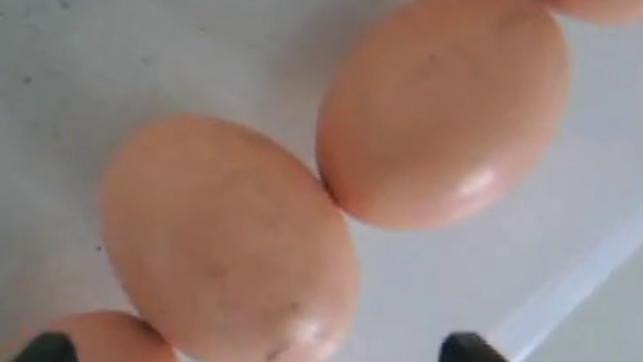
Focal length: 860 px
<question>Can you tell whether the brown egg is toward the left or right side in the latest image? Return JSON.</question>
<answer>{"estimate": "right"}</answer>
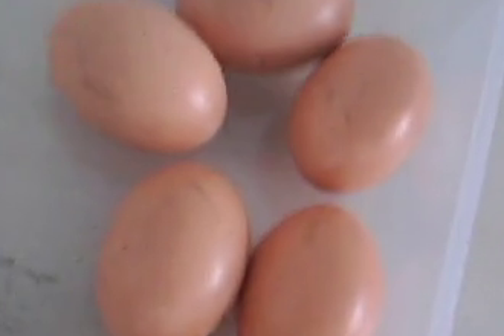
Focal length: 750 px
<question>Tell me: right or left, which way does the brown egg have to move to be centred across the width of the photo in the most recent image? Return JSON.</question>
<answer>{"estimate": "right"}</answer>
